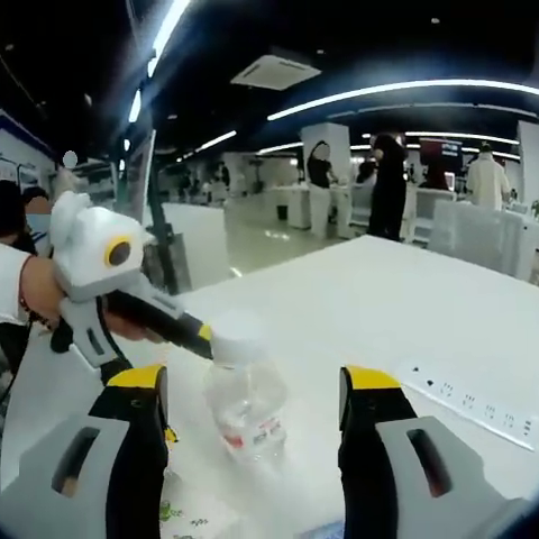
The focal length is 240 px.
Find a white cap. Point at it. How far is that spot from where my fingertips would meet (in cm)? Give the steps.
Where the fingertips would meet: pixel (267, 359), depth ≈ 12.8 cm
White cap: pixel (238, 343), depth ≈ 11.9 cm
Forward = object depth − fingertip depth = 11.9 − 12.8 = -0.9 cm
Right of the fingertips ≈ -1.6 cm
Down from the fingertips ≈ -1.3 cm
Total distance = √(forward² + right² + down²) = √((-0.9)² + (-1.6)² + (-1.3)²) = 2.2 cm
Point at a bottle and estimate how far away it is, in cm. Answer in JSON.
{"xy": [246, 390], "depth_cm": 12.7}
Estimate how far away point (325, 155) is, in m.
3.16
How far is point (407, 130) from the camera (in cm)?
356.6
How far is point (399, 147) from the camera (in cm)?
188.6
